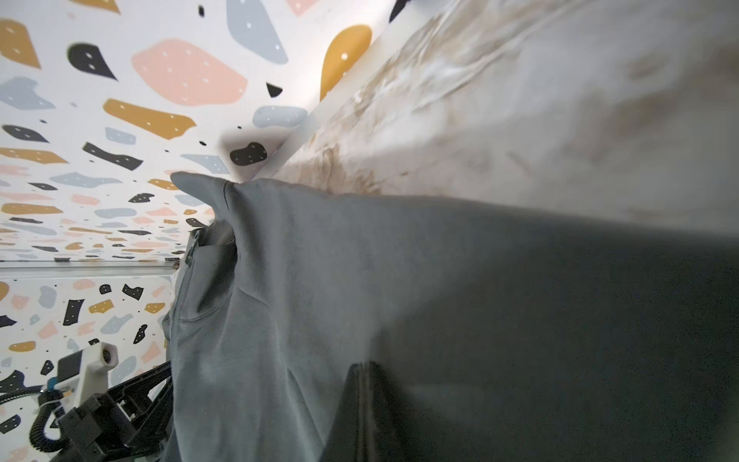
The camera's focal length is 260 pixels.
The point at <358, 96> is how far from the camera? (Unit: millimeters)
120

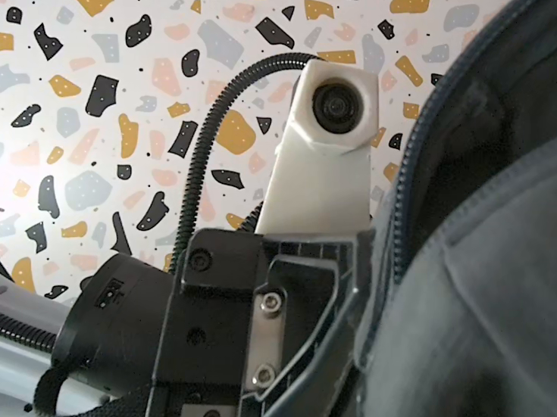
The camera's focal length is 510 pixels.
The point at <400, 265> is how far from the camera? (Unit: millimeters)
92

